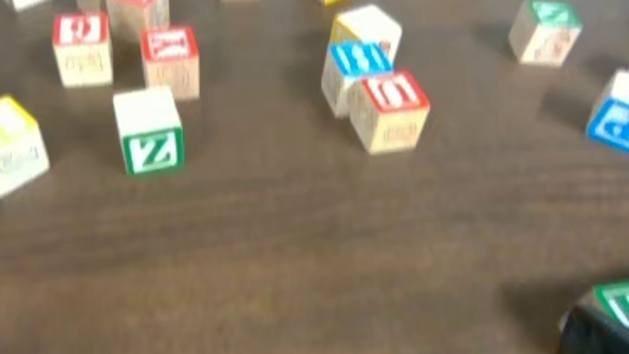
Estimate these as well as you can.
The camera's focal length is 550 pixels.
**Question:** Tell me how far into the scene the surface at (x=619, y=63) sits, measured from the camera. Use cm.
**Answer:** 40.4 centimeters.

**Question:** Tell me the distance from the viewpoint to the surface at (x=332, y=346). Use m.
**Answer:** 0.233 meters.

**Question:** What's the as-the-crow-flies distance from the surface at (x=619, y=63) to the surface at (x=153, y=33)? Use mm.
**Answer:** 320 millimeters.

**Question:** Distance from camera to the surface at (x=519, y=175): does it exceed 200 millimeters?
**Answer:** Yep.

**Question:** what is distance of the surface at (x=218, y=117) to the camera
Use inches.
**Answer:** 12.3 inches.

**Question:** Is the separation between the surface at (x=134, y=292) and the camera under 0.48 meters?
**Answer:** Yep.

